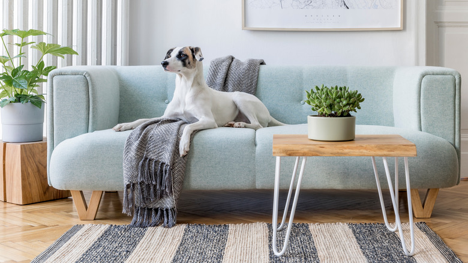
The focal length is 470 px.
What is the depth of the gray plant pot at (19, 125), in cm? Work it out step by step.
Edges: (0, 121), (43, 121)
True span ≈ 25.4 cm
Span in pixels = 43 - 0 = 43 px
Depth = focal length · true span / span in pixels = 470 · 25.4 / 43 = 277.6 cm
